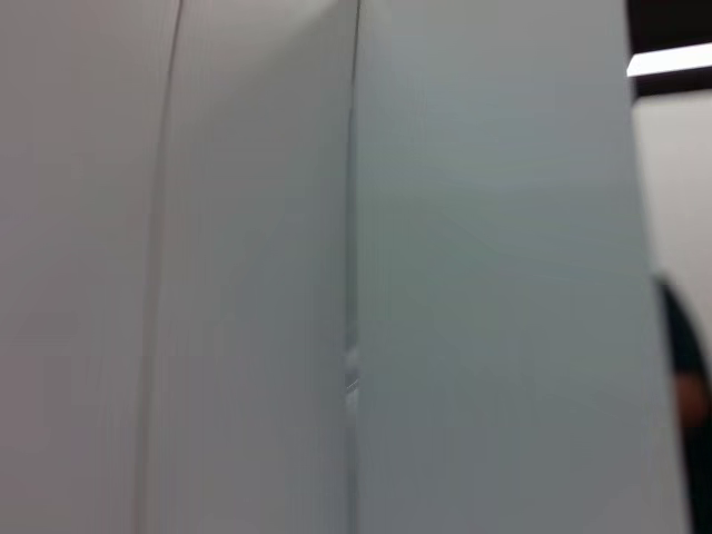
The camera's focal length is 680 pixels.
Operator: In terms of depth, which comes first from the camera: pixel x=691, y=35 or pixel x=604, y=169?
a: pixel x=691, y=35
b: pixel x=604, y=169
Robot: b
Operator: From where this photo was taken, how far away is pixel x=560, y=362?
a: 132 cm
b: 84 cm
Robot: b
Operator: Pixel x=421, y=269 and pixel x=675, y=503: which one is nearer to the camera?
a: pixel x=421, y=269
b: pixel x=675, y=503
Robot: b
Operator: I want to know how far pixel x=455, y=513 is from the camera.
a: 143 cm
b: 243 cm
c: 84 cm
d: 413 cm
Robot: c
